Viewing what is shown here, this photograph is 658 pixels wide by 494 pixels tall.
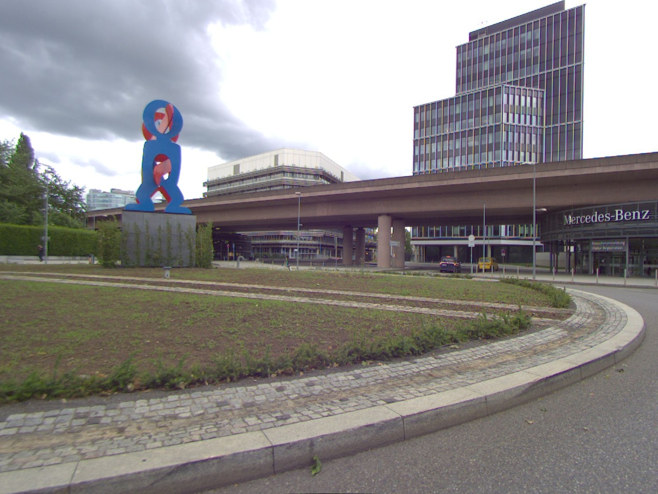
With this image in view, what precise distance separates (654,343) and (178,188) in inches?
706

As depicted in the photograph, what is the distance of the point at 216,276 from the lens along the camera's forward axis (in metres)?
13.0

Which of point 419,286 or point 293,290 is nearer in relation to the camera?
point 293,290

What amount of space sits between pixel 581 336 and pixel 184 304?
22.6 ft

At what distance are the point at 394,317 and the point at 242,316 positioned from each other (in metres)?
2.70

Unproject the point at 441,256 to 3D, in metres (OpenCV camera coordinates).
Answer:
(13.23, 1.04, 47.36)

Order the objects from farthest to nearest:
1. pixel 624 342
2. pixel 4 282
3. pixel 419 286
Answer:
1. pixel 419 286
2. pixel 4 282
3. pixel 624 342

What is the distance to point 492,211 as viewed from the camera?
56.9 meters

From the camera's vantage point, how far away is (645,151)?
39019 millimetres

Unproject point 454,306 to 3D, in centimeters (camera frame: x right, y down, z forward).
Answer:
(283, 128, 905)

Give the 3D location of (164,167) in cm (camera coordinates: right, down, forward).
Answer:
(-776, -360, 1922)

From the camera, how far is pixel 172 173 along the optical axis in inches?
741

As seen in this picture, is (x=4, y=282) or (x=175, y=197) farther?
(x=175, y=197)

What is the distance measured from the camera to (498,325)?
663 centimetres

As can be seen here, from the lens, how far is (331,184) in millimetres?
60047

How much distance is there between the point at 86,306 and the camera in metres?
6.95

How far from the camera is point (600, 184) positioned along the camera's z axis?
44.4m

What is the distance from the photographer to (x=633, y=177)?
4276 cm

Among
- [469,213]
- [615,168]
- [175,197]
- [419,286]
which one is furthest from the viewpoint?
[469,213]

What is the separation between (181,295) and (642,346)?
28.2 feet

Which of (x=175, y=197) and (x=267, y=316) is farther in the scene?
(x=175, y=197)

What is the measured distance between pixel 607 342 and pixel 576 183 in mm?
47040

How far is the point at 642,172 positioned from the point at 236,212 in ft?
204
